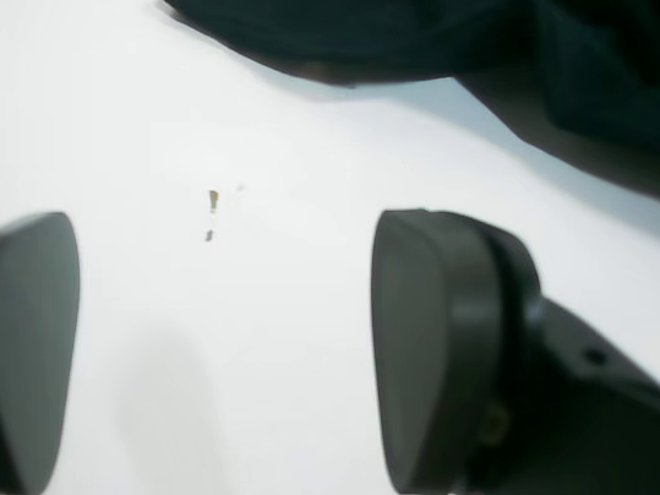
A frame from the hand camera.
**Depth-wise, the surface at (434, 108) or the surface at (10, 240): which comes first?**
the surface at (10, 240)

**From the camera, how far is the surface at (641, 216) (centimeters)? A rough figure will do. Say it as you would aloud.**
twenty-four centimetres

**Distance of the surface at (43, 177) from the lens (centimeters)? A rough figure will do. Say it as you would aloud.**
twenty-six centimetres

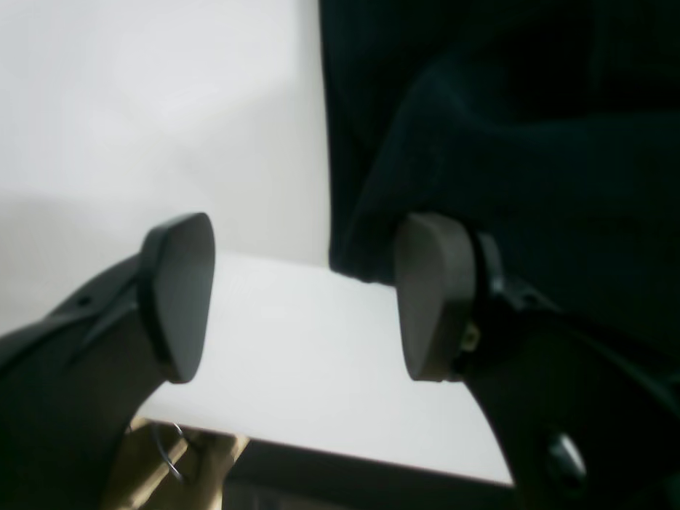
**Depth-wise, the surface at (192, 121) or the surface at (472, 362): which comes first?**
the surface at (472, 362)

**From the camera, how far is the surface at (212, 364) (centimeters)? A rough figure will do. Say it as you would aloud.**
twenty-three centimetres

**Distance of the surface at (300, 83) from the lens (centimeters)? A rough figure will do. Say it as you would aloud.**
twenty centimetres

